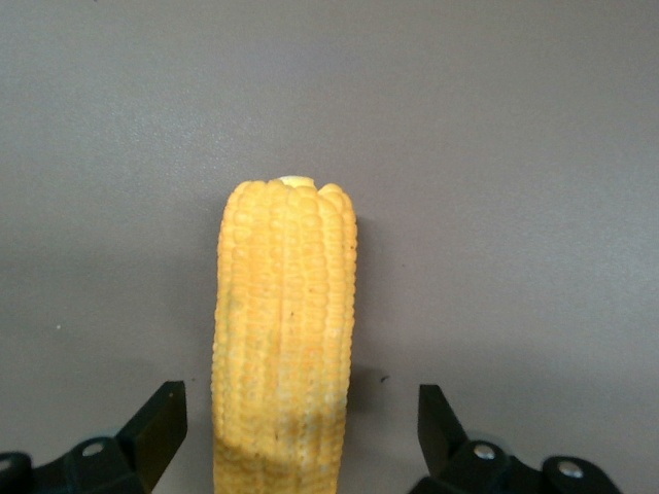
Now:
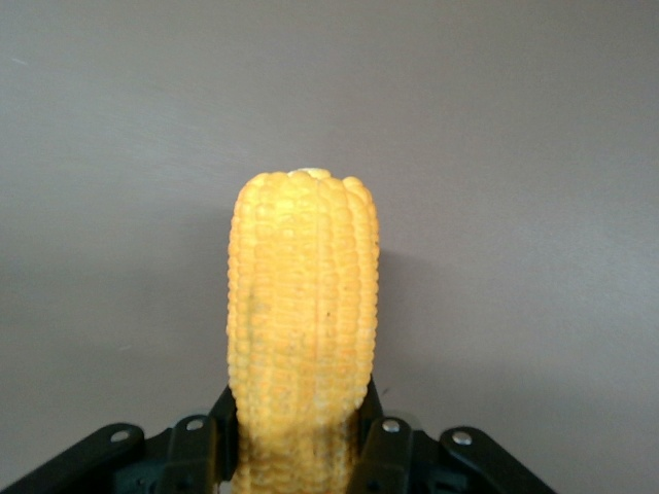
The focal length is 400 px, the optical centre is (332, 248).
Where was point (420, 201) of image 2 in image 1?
[426, 141]
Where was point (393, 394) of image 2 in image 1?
[393, 383]
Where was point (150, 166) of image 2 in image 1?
[85, 99]
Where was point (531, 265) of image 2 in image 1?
[566, 221]
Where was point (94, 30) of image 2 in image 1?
out of view
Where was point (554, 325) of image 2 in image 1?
[595, 297]
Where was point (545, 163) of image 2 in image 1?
[584, 92]
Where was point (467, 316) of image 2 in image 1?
[486, 286]
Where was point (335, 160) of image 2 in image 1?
[318, 89]
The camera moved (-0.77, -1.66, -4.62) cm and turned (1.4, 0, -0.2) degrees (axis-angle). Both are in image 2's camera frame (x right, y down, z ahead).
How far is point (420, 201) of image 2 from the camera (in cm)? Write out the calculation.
Same point in image 1: (426, 141)
Lens distortion: small
Corrected for the turn = (426, 141) rotated by (-1.4, 0, 0.2) degrees = (426, 152)
Disparity in y = 152 - 201 = -49 px
Pixels from centre = 152 - 248 = -96 px
Depth = (focal length * move down - pixels from centre * move ahead) / disparity = (400 * (-1.66) - (-96) * (-4.62)) / (-49) = (-664 - 443.52) / (-49) = -1107.52 / (-49) = 22.6 cm
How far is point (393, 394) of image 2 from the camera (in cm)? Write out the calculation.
Same point in image 1: (393, 383)
Lens distortion: small
Corrected for the turn = (393, 383) rotated by (-1.4, 0, 0.2) degrees = (393, 394)
Disparity in x = 393 - 393 = 0 px, too small to triangulate
Depth: about 21.9 cm
